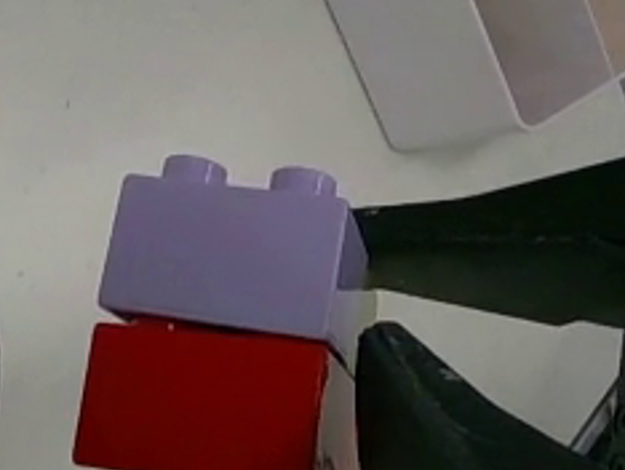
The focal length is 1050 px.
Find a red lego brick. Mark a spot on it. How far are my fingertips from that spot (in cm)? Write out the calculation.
Where the fingertips would meet: at (169, 340), depth: about 14.9 cm
Red lego brick: at (185, 404), depth: about 13.2 cm
Ahead = object depth - fingertip depth = 13.2 - 14.9 = -1.7 cm
Right of the fingertips: about 0.3 cm
Down from the fingertips: about 0.6 cm
Total distance = sqrt(ahead^2 + right^2 + down^2) = sqrt((-1.7)^2 + 0.3^2 + 0.6^2) = 1.8 cm
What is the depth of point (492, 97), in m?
0.431
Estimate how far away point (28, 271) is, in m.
0.345
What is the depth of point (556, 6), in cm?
44.1
